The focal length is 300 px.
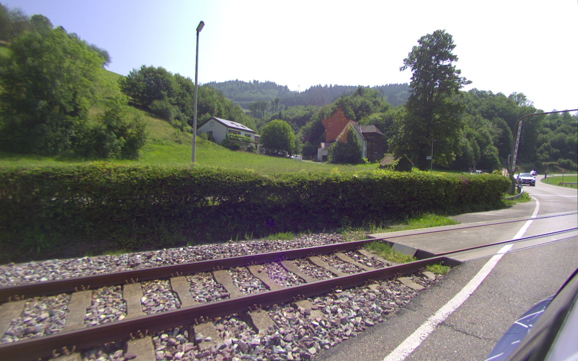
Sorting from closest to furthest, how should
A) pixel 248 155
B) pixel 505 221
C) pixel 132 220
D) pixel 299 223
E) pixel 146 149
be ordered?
1. pixel 132 220
2. pixel 299 223
3. pixel 505 221
4. pixel 146 149
5. pixel 248 155

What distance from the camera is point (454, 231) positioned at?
7.54m

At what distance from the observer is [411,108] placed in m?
59.5

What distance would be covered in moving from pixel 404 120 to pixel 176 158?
160 feet

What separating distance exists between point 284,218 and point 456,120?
5811 centimetres

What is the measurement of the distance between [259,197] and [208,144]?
71.4 meters

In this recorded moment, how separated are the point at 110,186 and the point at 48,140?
41.0 metres

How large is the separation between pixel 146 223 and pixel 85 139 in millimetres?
42335

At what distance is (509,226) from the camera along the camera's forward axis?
8495 millimetres

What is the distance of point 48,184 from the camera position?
5630 mm

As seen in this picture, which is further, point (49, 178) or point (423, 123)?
point (423, 123)

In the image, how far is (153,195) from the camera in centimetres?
650

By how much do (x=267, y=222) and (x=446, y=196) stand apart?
7.76 meters

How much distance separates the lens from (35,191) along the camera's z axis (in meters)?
5.60

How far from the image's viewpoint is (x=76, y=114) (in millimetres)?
41976

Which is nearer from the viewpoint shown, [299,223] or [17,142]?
[299,223]

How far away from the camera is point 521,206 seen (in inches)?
559

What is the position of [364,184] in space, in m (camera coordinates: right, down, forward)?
(2.42, 0.22, 9.14)

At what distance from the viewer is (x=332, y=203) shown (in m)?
8.82

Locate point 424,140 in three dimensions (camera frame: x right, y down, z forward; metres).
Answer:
(25.60, -6.39, 55.06)

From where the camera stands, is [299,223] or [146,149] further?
[146,149]

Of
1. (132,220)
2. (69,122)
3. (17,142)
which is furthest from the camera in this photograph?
(69,122)

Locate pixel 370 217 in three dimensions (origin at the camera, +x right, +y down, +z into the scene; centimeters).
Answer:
(273, 125, 962)
